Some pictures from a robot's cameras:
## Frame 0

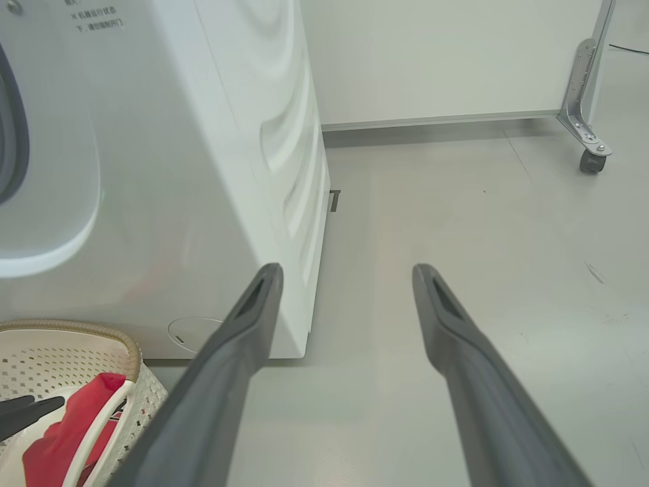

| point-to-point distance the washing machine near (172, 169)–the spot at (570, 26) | 81.8 cm |
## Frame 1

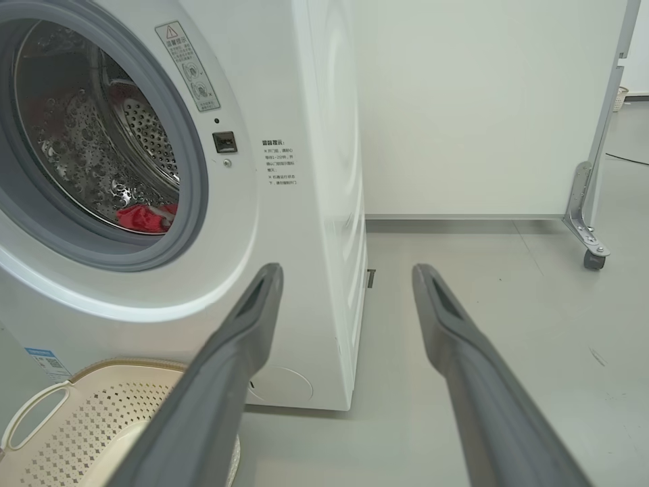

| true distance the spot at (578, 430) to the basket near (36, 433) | 76.5 cm |
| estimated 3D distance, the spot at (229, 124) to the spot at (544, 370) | 62.4 cm |
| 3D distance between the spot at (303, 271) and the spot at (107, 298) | 30.3 cm |
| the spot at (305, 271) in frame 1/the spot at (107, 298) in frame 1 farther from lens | the spot at (107, 298) in frame 1 |
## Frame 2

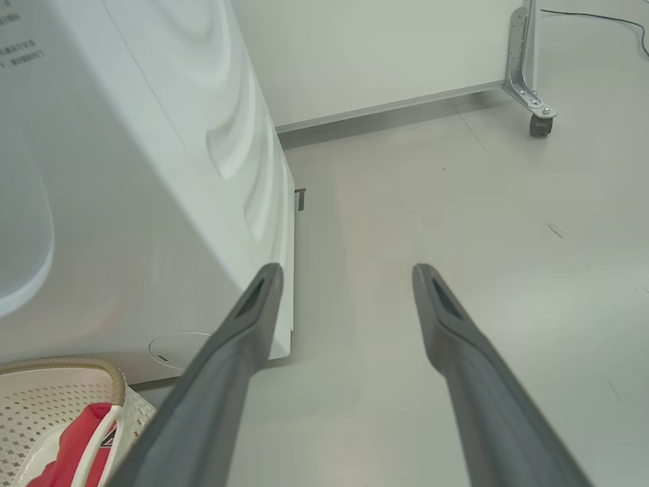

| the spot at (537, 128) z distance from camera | 70.0 cm |
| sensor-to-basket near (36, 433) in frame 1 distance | 41.5 cm |
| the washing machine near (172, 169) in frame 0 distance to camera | 24.8 cm |
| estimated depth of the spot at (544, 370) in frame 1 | 54.6 cm |
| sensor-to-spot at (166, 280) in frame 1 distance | 43.4 cm |
